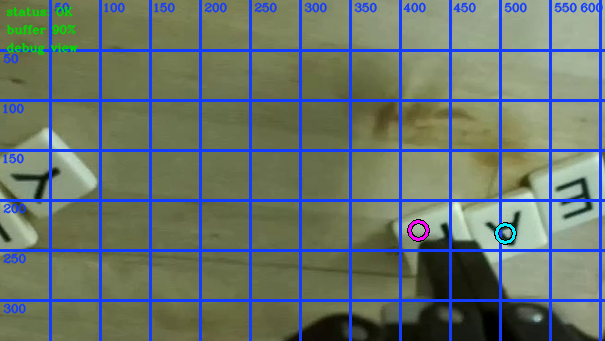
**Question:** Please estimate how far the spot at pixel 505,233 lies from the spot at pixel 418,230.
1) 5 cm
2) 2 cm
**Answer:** 2)

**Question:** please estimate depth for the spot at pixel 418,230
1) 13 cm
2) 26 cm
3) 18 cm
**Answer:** 3)

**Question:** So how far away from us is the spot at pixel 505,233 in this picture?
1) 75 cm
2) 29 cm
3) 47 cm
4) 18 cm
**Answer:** 4)

